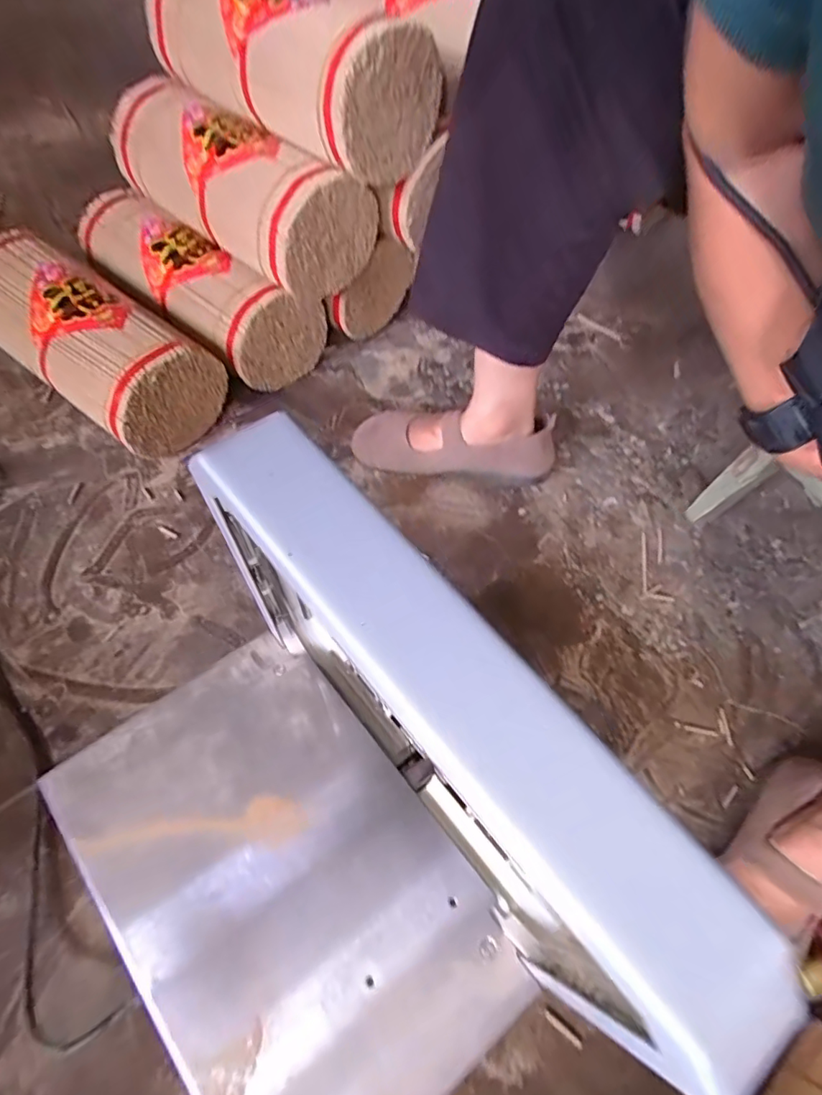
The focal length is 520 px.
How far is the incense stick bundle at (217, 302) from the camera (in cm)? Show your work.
Edge pixels: (79, 220), (316, 366)
True size ≈ 36.9 cm
Size in pixels = √((316 - 79)² + (366 - 220)²) = 278 px
Depth = focal length × true size / size in pixels = 520 × 36.9 / 278 = 69.0 cm
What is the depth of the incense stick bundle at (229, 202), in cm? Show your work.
Edge pixels: (115, 107), (367, 264)
True size ≈ 36.2 cm
Size in pixels = √((367 - 115)² + (264 - 107)²) = 297 px
Depth = focal length × true size / size in pixels = 520 × 36.2 / 297 = 63.4 cm
